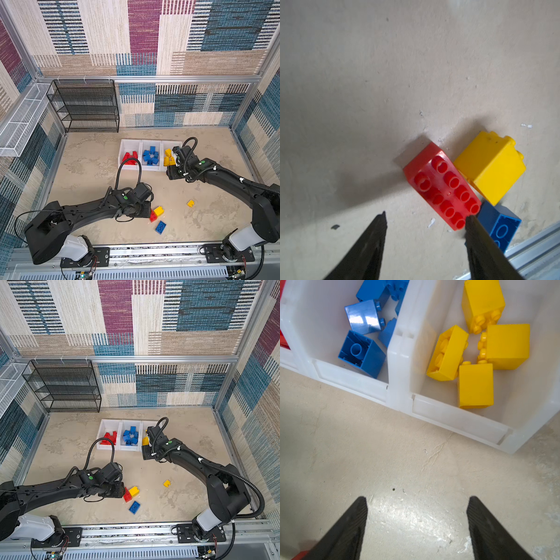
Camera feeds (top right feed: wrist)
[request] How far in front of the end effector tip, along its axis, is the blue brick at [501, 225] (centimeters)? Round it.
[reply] I'd say 3cm.
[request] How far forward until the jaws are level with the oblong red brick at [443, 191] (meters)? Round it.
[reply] The oblong red brick at [443, 191] is 0.02m ahead.
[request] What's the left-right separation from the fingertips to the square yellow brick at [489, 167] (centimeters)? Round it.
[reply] It's 4cm right.
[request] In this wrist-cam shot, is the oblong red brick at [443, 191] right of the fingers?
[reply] Yep.
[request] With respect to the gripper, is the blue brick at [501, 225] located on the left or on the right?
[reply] My answer: right.
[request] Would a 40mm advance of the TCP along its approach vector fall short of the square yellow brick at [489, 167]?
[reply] Nope.
